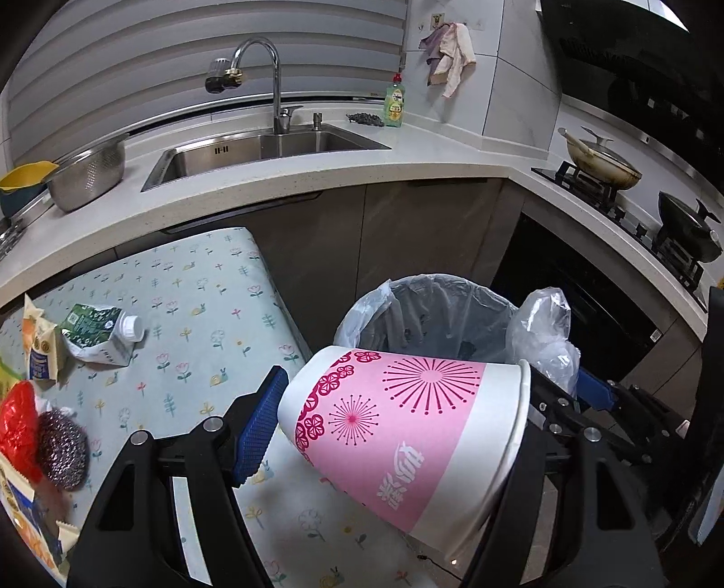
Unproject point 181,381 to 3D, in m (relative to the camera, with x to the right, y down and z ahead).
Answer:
(-0.171, 0.083, 0.213)

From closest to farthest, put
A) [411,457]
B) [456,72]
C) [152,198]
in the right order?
[411,457] → [152,198] → [456,72]

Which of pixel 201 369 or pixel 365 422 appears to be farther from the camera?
pixel 201 369

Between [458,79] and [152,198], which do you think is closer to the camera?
[152,198]

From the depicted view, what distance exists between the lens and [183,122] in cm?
66.1

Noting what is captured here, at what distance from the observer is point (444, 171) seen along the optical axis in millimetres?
601

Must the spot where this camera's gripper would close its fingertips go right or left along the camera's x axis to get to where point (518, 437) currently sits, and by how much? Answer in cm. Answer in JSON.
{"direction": "right", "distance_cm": 4.2}

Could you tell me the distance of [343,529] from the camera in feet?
0.47

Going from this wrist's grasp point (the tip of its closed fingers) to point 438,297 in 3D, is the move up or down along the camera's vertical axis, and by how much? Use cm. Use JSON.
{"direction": "up", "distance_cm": 3.0}

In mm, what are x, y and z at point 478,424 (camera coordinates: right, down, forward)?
(32, 36, 66)

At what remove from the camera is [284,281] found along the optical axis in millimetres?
594

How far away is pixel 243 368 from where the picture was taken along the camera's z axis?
0.771 feet

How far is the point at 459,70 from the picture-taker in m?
0.68

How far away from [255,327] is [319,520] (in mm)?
194

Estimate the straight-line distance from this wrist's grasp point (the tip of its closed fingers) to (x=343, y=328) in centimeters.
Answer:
13.1

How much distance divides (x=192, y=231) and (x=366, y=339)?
0.34 metres

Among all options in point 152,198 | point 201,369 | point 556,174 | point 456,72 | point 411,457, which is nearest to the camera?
point 411,457

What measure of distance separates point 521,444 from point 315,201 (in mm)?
515

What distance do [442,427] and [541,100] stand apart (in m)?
1.31

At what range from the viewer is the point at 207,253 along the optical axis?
0.36m

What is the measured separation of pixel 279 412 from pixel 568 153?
4.844 feet

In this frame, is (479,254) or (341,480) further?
(479,254)

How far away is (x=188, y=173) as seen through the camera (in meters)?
0.69

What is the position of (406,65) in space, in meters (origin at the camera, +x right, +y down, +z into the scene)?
(0.186, -0.977, 0.889)

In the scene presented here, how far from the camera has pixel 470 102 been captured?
2.422 feet

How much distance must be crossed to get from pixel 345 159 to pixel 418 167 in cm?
16.4

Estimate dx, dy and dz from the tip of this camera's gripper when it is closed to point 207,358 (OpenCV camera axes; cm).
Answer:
(-15.2, 2.9, 10.7)
